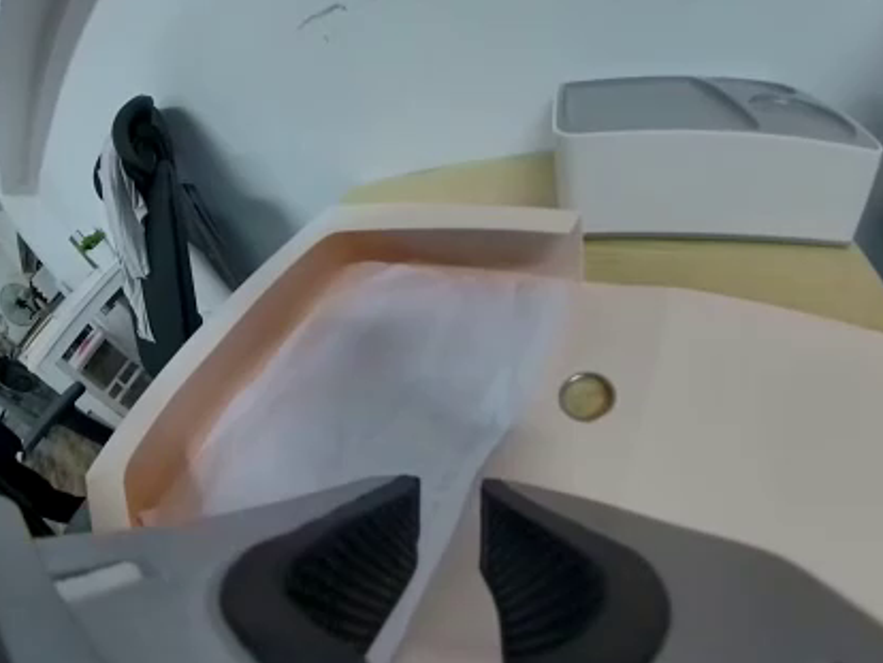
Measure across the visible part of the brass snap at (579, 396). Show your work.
True size ~ 3.0 cm
Edges: (559, 396), (615, 396)
Apparent size = 615 - 559 = 56 px
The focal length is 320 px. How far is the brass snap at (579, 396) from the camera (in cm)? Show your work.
Distance from the camera = focal length * true size / apparent size = 320 * 3.0 / 56 = 17.1 cm
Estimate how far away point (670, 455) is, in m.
0.13
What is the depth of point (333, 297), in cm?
27.4
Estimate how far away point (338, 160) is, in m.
0.49
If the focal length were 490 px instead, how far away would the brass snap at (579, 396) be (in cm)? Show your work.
Distance from the camera = focal length * true size / apparent size = 490 * 3.0 / 56 = 26.2 cm
